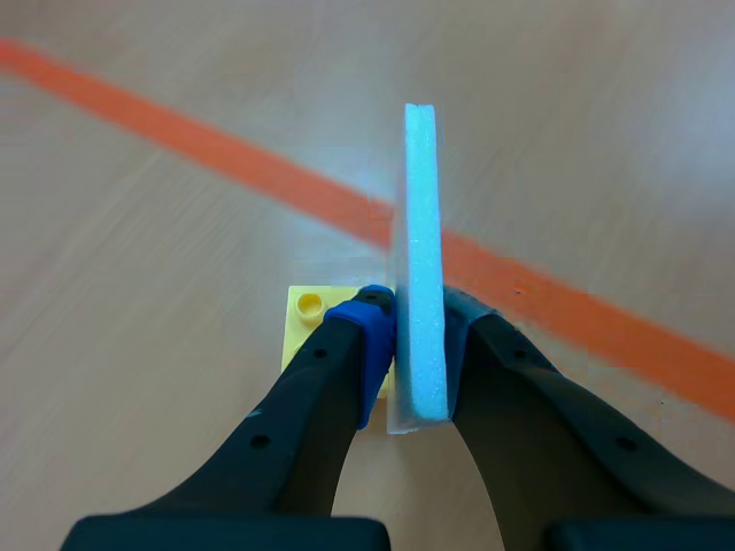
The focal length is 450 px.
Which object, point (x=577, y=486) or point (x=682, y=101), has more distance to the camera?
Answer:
point (x=682, y=101)
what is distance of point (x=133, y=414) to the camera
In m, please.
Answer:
0.178
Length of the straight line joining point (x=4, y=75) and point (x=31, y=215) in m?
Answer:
0.127
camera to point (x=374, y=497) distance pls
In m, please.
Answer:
0.150
